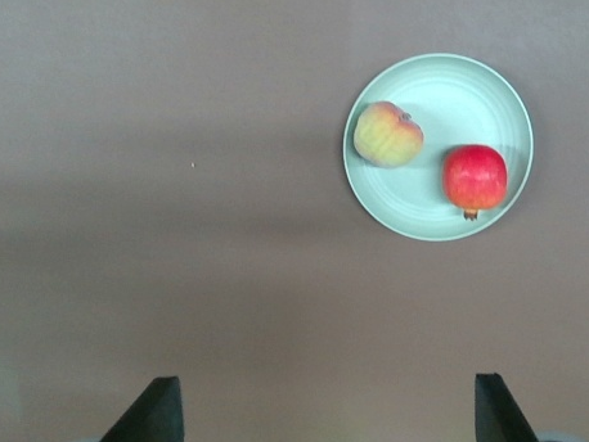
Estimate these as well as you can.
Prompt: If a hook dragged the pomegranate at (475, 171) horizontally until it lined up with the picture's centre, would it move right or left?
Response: left

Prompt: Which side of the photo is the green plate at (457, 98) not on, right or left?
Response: left

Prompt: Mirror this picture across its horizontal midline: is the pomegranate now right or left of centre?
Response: right

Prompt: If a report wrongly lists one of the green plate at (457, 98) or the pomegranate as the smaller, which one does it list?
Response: the green plate

